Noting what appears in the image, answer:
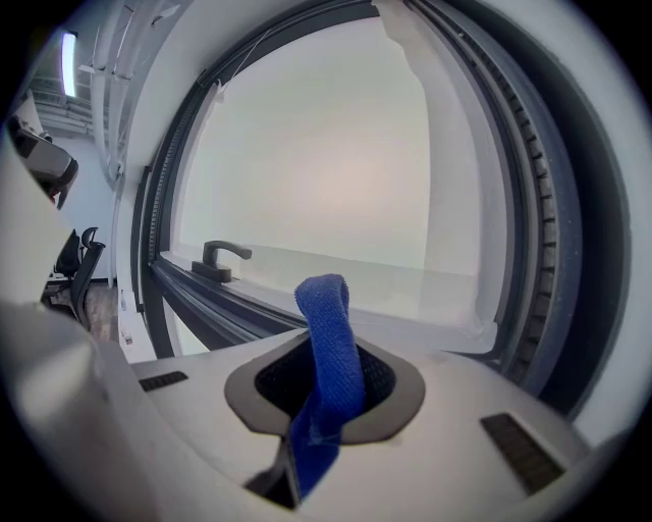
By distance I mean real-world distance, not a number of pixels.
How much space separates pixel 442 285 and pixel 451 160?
0.123 metres

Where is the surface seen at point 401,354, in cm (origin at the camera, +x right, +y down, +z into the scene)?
(4.0, 5.2, 6.8)

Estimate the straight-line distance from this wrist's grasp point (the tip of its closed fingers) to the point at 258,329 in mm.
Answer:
64

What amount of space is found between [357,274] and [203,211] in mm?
380

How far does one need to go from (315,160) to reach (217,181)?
252 millimetres

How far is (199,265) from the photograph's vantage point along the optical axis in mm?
228

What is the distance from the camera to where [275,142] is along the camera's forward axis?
20.2cm

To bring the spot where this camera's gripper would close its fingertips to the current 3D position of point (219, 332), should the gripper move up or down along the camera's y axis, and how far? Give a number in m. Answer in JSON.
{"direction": "down", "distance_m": 0.028}

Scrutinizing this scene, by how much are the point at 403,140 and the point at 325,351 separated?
202 mm

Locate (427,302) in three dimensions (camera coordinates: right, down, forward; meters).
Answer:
(0.095, 0.043, 0.126)

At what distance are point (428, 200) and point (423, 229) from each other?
2.9cm

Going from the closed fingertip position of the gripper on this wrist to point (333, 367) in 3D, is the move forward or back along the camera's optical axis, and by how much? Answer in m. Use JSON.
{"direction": "back", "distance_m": 0.037}

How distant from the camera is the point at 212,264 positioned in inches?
8.79

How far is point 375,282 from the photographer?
0.483ft

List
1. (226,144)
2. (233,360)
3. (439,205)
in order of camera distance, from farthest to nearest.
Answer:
1. (226,144)
2. (439,205)
3. (233,360)

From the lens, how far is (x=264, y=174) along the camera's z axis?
0.688 feet

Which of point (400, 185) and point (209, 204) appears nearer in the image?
point (400, 185)

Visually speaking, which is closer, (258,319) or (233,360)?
(233,360)

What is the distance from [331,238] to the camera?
166 millimetres

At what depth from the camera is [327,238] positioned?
0.551 feet

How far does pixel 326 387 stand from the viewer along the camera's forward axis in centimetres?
6.6

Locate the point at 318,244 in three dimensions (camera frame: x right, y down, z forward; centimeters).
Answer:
(-1.0, -1.5, 17.2)

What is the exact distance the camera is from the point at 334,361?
71mm

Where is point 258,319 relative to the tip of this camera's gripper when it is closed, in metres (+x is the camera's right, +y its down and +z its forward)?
(-0.061, 0.009, 0.031)

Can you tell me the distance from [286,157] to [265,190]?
0.057 meters

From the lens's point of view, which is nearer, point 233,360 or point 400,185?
point 233,360

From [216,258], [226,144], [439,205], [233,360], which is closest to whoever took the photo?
[233,360]
